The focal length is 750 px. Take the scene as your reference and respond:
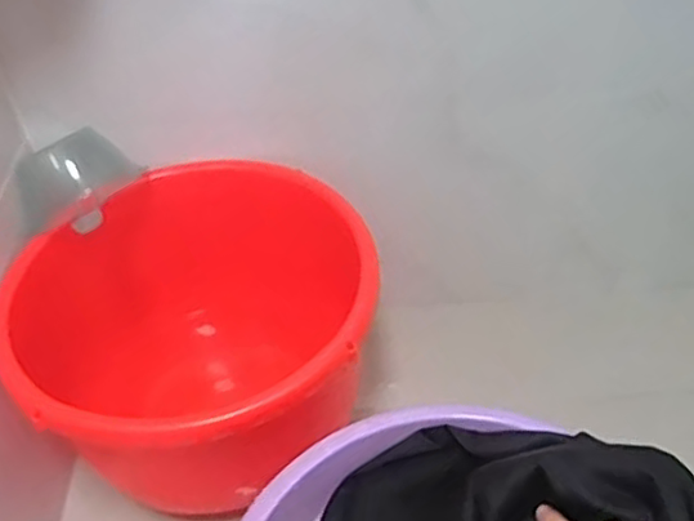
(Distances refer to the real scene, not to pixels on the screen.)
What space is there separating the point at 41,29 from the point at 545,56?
680mm

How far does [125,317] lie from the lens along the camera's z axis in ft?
3.60

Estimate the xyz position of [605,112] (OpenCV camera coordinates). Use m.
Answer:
(0.386, -0.220, 1.124)

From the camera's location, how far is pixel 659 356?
117.0 cm

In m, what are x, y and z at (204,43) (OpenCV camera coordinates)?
(-0.187, -0.284, 0.990)

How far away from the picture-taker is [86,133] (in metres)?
1.01

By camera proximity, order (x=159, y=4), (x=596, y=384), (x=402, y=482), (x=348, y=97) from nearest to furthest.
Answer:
(x=402, y=482) → (x=159, y=4) → (x=348, y=97) → (x=596, y=384)

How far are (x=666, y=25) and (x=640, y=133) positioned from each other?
6.30 inches

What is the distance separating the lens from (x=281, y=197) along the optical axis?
102.4 centimetres

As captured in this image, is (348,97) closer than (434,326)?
Yes

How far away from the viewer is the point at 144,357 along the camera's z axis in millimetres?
1134

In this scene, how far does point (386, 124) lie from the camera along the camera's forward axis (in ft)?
3.49

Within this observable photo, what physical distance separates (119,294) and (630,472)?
0.75 m

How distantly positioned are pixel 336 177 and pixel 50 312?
0.44 meters

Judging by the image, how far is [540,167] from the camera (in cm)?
116.6

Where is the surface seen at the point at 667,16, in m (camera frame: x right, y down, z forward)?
(0.438, -0.333, 1.029)

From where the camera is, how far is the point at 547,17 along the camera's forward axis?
1.05 m

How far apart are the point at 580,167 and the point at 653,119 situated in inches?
4.86

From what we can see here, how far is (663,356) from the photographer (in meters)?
1.17

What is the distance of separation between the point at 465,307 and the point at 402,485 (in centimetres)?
56.7

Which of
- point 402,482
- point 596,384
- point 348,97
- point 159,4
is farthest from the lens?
point 596,384

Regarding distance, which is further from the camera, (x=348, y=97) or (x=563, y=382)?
(x=563, y=382)

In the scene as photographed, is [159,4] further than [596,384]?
No
